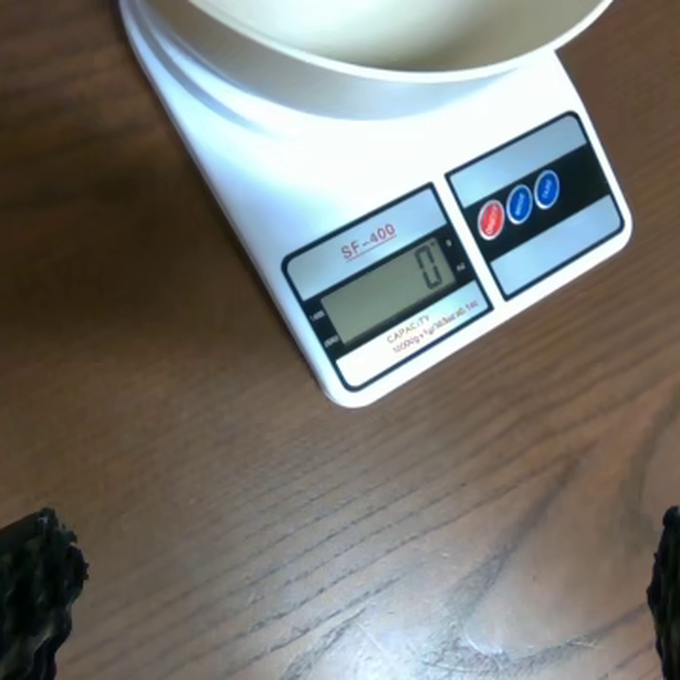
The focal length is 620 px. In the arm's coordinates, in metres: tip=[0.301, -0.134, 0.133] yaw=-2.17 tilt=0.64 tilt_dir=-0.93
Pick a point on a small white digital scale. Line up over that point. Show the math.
Small white digital scale: pixel (418, 220)
Spot straight below the gripper: (279, 484)
Gap right in the image ≈ 0.047 m
Gap up in the image ≈ 0.099 m
Image right, in the arm's axes = (cos(yaw), sin(yaw)) = (cos(-2.17), sin(-2.17)) = (-0.564, -0.826)
Image up, in the arm's axes = (-sin(yaw), cos(yaw)) = (0.826, -0.564)
Move = gap right × image right + gap up × image up = 0.047 × (-0.564, -0.826) + 0.099 × (0.826, -0.564) = (0.055, -0.095) m
Goal = tip + move = (0.301, -0.134) + (0.055, -0.095) = (0.356, -0.229) m
Distance to move = √(0.055² + (-0.095)²) = 0.110 m
Lined up to begin with (within 0.02 m)? 0.110 ≥ 0.02, so no
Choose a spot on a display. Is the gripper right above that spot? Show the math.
Display: pixel (407, 282)
Spot straight below the gripper: (279, 484)
Gap right in the image ≈ 0.044 m
Gap up in the image ≈ 0.076 m
Image right, in the arm's axes = (cos(yaw), sin(yaw)) = (cos(-2.17), sin(-2.17)) = (-0.564, -0.826)
Image up, in the arm's axes = (-sin(yaw), cos(yaw)) = (0.826, -0.564)
Move = gap right × image right + gap up × image up = 0.044 × (-0.564, -0.826) + 0.076 × (0.826, -0.564) = (0.038, -0.079) m
Goal = tip + move = (0.301, -0.134) + (0.038, -0.079) = (0.339, -0.213) m
Distance to move = √(0.038² + (-0.079)²) = 0.088 m
Lined up (within 0.02 m)? 0.088 ≥ 0.02, so no
